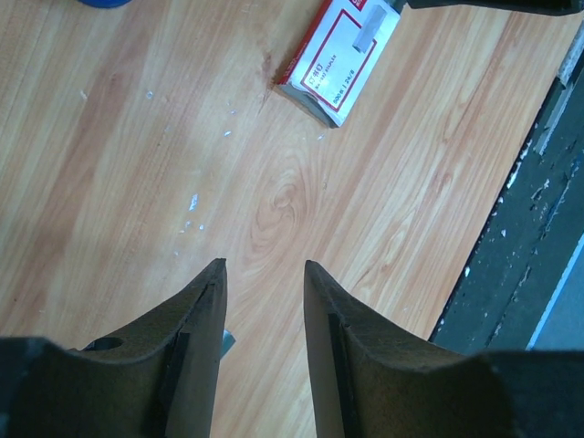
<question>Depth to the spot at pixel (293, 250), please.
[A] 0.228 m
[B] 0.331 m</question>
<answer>A</answer>
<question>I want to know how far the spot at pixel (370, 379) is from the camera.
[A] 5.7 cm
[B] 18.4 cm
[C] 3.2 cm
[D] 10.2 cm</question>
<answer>A</answer>
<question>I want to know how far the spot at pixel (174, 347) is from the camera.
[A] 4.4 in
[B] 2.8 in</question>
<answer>B</answer>
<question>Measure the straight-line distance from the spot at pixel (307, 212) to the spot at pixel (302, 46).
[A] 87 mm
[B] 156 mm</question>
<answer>A</answer>
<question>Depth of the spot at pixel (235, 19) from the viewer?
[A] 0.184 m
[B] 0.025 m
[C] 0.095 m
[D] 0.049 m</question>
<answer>A</answer>
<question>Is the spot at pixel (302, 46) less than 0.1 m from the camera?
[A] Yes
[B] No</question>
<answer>B</answer>
